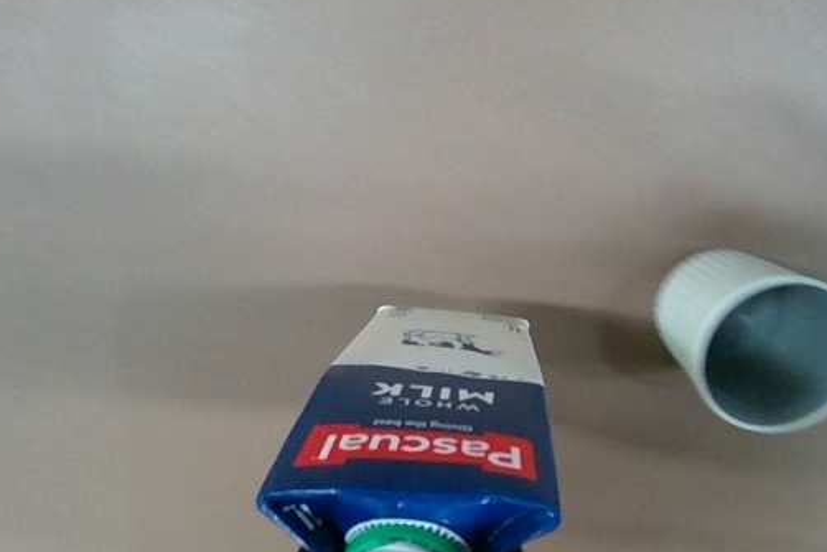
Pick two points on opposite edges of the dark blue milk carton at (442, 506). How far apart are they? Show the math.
Actual span ≈ 6.3 cm
Edges: (275, 520), (557, 498)
Span in the image = √((557 - 275)² + (520 - 498)²) = 283 px
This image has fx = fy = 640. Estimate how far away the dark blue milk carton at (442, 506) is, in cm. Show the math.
Distance from the camera = focal length · actual span / span in the image = 640 · 6.3 / 283 = 14.2 cm
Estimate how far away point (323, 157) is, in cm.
38.9
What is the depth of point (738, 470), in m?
0.438
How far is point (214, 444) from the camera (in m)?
0.457
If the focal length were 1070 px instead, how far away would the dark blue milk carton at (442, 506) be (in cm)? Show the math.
Distance from the camera = focal length · actual span / span in the image = 1070 · 6.3 / 283 = 23.8 cm
